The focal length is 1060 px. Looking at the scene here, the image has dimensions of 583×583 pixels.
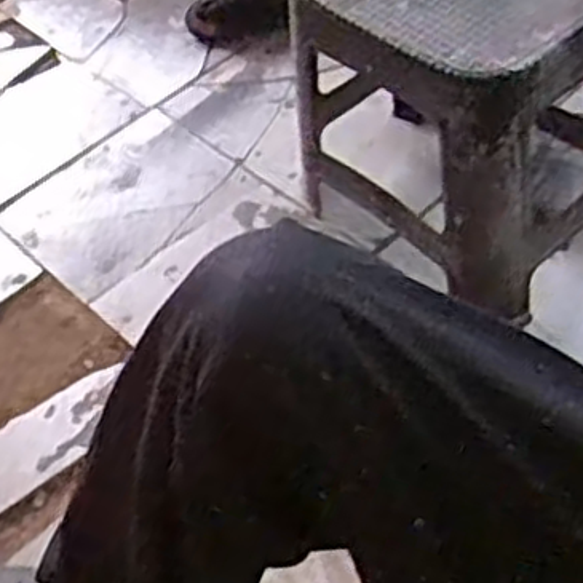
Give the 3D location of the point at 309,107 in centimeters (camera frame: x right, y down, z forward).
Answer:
(1.9, -19.7, 112.8)

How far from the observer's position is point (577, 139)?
1115mm

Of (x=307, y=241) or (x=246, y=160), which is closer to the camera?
(x=307, y=241)

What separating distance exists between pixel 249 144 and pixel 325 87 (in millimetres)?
119

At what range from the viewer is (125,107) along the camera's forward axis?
4.463 ft

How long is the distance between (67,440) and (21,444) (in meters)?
0.046

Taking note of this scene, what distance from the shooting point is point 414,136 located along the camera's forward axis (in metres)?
1.220

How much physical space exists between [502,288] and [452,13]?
27.7cm

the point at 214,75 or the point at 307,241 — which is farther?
the point at 214,75

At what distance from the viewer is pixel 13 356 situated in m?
1.141

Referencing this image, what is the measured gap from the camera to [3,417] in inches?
43.23

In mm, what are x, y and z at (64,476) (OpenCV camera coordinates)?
(-208, 169, 1009)

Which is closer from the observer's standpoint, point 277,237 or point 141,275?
point 277,237

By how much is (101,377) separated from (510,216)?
17.08 inches

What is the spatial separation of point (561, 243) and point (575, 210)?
44 millimetres

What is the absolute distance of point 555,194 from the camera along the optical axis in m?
1.129

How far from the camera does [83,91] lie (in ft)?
4.622

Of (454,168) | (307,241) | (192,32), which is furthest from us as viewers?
(192,32)

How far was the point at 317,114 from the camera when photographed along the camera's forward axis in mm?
1123

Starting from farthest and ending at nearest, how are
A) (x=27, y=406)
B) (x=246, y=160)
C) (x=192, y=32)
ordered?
(x=192, y=32)
(x=246, y=160)
(x=27, y=406)

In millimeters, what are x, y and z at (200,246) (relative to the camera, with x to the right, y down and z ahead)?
(-101, -50, 1184)

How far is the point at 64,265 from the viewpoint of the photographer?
1.207m

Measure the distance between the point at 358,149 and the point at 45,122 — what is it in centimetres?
43.2
